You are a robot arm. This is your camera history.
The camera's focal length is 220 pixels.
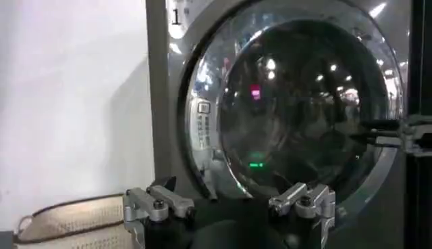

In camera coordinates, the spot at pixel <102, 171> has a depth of 47.9 inches.
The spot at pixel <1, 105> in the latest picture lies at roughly 44.0 inches from the camera.
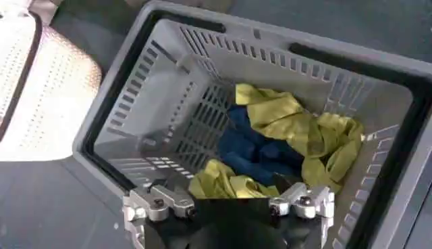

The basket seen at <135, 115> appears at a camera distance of 16.7 inches.
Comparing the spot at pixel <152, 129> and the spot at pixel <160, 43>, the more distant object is the spot at pixel <152, 129>.
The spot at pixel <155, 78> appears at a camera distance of 16.8 inches.
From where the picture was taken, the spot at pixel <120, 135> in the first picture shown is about 48.5 inches away.
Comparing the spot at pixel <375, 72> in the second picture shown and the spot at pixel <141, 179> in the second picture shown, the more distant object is the spot at pixel <141, 179> in the second picture shown.
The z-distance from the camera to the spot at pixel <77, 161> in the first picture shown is 46.9 inches.
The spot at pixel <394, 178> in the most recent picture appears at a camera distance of 8.8 inches.
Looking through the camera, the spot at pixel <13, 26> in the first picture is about 44.2 inches away.
